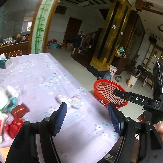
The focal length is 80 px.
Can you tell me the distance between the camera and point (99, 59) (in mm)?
2060

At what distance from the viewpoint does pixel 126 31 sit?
205.2cm

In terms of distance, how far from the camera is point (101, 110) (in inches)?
11.07

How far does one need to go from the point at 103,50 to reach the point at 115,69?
78.4 centimetres

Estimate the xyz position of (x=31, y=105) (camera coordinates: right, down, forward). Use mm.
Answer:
(-188, 84, 232)

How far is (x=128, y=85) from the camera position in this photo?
2338 mm

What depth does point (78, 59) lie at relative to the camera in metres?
2.932

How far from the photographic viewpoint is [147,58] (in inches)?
129.52

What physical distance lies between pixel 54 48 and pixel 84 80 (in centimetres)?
314.2

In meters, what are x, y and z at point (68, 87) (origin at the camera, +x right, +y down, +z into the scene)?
(-0.063, 0.027, 0.364)

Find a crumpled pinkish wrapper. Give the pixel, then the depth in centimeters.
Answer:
[73,100], 30.4 centimeters

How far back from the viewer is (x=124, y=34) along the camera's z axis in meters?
2.169

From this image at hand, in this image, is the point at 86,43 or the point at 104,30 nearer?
the point at 104,30

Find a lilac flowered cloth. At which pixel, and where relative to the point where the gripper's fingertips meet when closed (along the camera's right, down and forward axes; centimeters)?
(40, 77), offset (-23.3, -5.9, 24.8)

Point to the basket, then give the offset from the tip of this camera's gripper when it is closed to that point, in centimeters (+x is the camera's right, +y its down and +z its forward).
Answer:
[100, 86], offset (10.8, -0.7, 33.4)

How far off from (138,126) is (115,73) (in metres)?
2.789

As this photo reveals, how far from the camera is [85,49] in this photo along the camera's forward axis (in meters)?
3.311

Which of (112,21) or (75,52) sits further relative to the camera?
(75,52)

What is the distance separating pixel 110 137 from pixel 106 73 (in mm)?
1768

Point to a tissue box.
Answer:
(4, 61)

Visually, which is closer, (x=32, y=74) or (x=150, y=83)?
(x=32, y=74)
